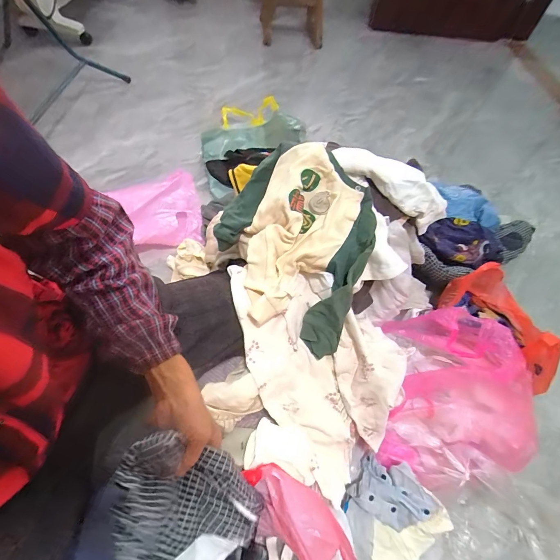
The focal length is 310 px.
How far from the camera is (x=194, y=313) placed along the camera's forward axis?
1.477 feet

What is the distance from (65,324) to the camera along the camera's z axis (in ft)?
1.17

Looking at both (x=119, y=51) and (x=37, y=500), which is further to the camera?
(x=119, y=51)

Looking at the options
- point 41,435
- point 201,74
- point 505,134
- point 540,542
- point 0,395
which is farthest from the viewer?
point 201,74

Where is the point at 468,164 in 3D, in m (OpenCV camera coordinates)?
(0.635, -0.390, 1.037)

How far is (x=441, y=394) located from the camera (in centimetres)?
57.3

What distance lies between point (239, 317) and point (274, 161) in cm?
27.5

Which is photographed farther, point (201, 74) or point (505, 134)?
point (201, 74)

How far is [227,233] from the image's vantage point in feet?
1.72

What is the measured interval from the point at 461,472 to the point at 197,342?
1.605 ft

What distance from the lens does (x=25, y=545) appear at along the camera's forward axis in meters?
0.31

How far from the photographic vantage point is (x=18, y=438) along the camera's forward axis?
27.8cm

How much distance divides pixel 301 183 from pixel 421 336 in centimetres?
38.5

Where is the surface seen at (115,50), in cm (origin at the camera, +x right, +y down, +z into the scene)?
(-69.7, -97.0, 130.0)

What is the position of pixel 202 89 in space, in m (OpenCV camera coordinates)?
(-0.296, -0.730, 1.174)

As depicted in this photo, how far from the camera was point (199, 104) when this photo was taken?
1.13 metres

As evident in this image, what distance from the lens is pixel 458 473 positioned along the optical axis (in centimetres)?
51.5

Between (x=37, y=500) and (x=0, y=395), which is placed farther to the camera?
(x=37, y=500)

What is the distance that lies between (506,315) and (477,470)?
30.7cm

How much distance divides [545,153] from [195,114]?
124.7 centimetres

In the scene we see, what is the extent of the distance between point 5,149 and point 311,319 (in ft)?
1.29

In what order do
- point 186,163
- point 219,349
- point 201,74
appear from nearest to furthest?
point 219,349, point 186,163, point 201,74

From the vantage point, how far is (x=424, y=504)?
19.94 inches
